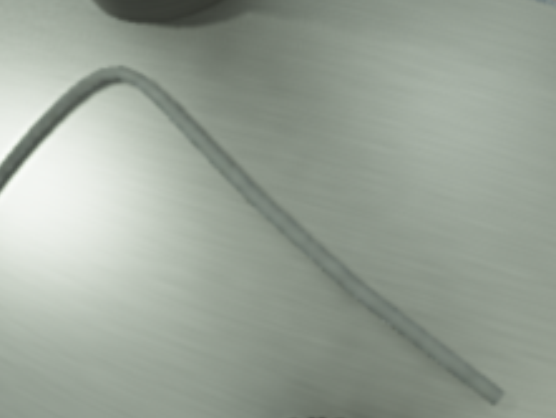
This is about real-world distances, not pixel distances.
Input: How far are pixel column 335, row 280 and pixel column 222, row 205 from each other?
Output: roughly 4.6 centimeters
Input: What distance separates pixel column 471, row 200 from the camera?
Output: roughly 17.2 centimeters
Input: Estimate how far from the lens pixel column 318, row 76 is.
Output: roughly 19.5 centimeters
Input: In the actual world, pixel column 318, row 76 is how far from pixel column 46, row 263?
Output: roughly 11.9 centimeters
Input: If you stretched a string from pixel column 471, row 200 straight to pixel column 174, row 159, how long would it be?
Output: roughly 10.2 centimeters
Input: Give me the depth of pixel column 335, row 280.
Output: roughly 16.8 centimeters
